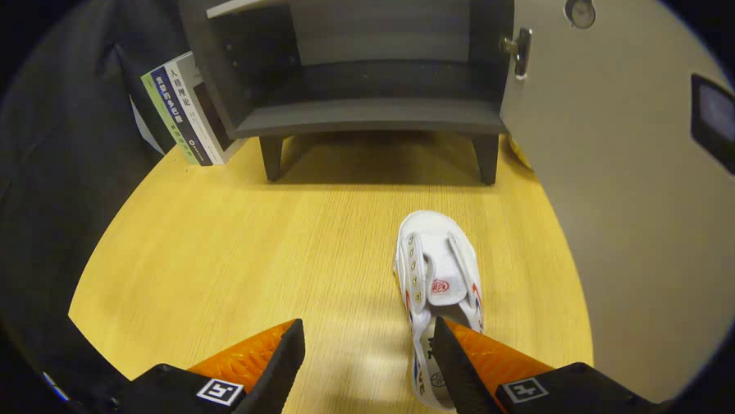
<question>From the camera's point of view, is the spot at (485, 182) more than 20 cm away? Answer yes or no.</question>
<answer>Yes.</answer>
